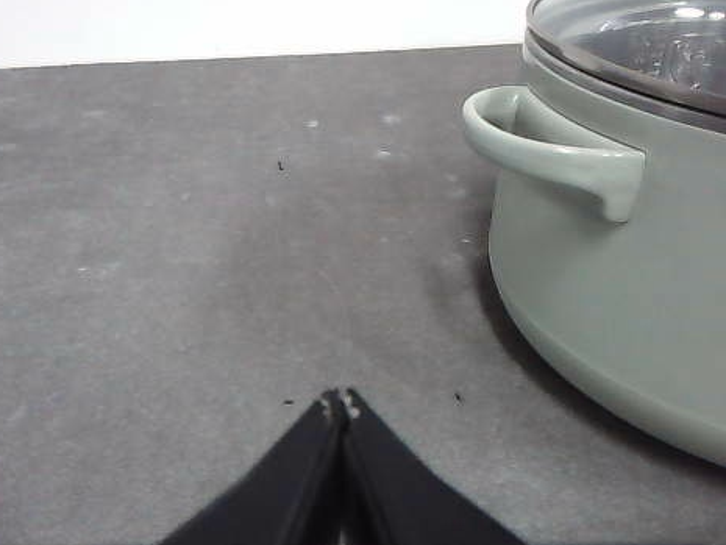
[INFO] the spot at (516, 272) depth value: 30.5 centimetres.
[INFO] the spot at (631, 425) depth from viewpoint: 29.7 centimetres.
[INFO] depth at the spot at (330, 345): 34.3 centimetres.
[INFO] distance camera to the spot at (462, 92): 65.0 centimetres.
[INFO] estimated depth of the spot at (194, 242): 42.9 centimetres.
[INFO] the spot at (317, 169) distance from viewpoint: 51.8 centimetres.
